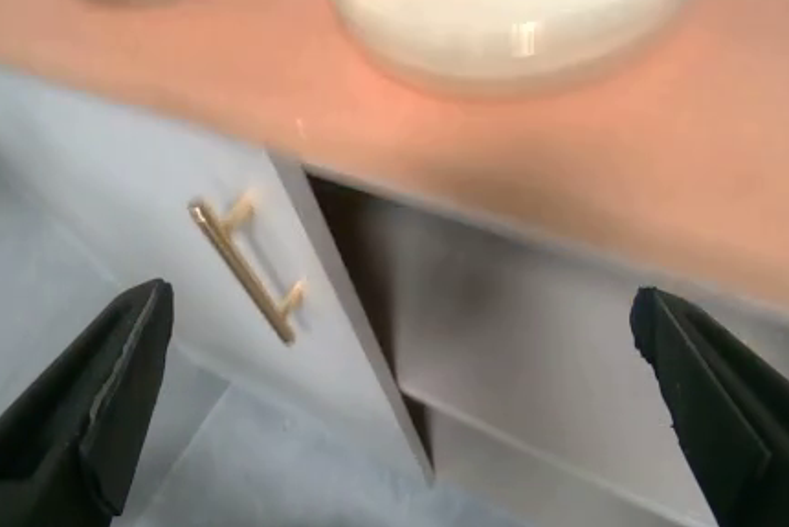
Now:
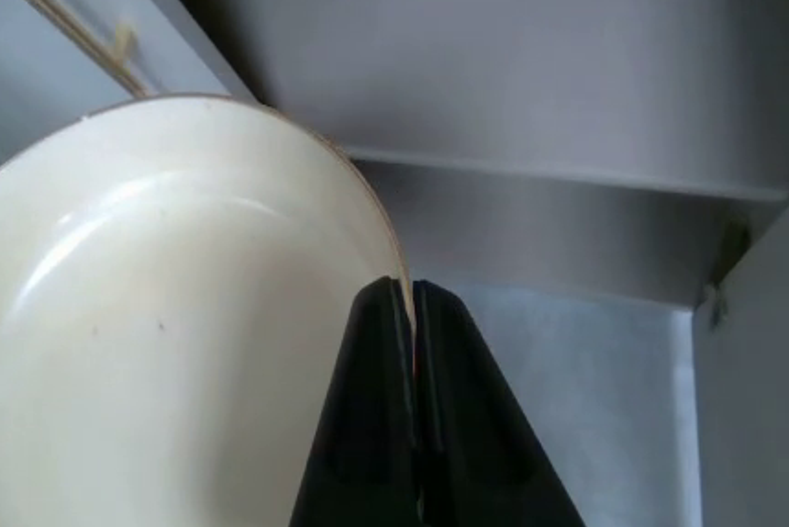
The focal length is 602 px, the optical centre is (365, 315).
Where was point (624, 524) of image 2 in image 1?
out of view
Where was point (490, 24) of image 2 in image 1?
[608, 325]
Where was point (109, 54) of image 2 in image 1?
[264, 296]
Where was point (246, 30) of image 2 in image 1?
[375, 251]
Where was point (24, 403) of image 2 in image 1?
out of view
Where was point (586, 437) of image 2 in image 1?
out of view
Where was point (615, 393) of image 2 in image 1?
out of view
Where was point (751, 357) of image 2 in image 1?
out of view
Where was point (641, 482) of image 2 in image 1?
out of view
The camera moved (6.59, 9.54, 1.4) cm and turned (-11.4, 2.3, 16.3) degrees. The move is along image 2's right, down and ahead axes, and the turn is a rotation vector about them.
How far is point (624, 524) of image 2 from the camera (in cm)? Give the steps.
Same point in image 1: out of view, so can't triangulate
Depth: about 75.3 cm
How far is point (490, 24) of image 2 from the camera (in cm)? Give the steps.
Same point in image 1: (608, 325)
Lens distortion: small
Corrected for the turn = (608, 325) rotated by (11.4, -2.3, -16.3) degrees = (563, 140)
Shift in y = 140 - 24 = 116 px
Pixels from centre = 140 - 315 = -175 px
Depth = (focal length * move down - pixels from centre * move ahead) / shift = (602 * 9.54 - (-175) * 1.4) / 116 = (5743.08 - (-245)) / 116 = 5988.08 / 116 = 51.6 cm
